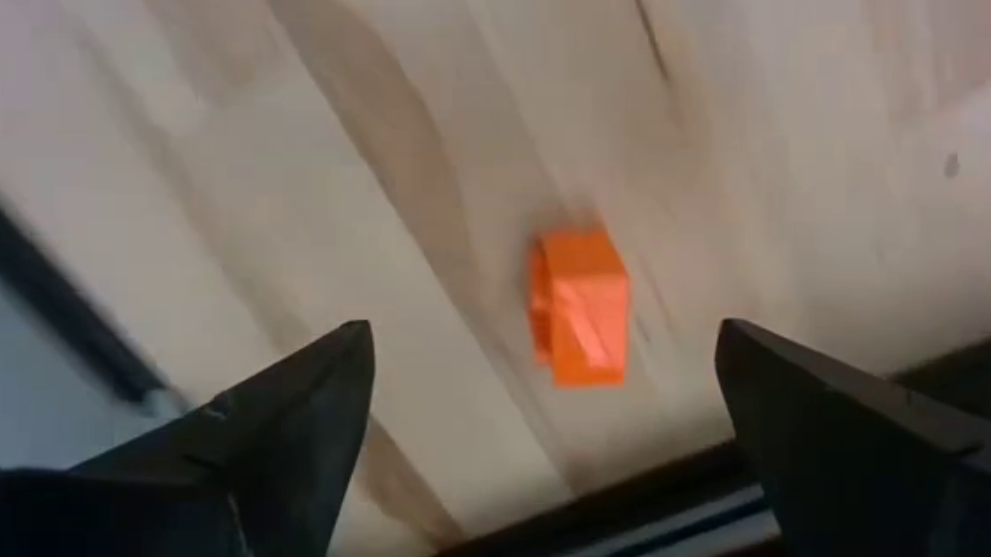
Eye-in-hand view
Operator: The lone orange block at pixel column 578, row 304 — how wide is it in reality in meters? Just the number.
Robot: 0.026
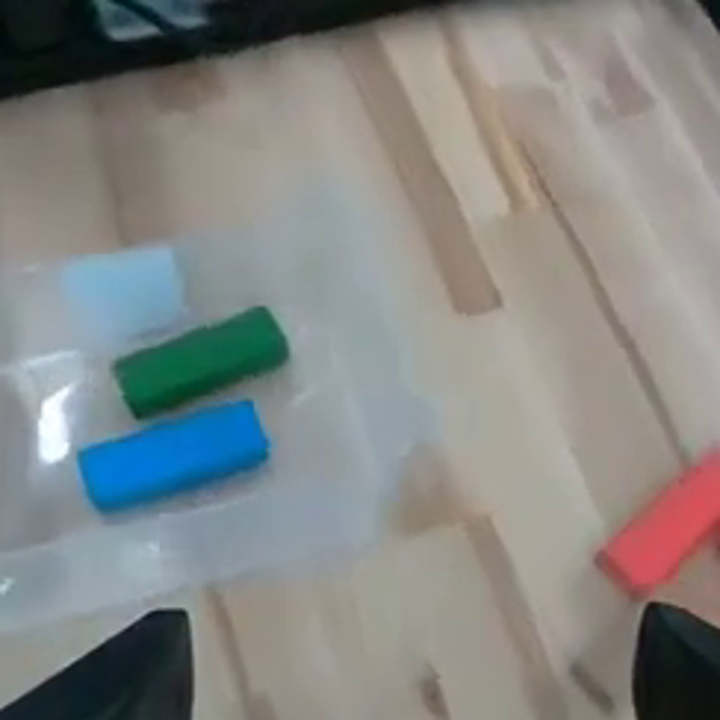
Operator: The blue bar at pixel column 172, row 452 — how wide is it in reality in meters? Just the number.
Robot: 0.031
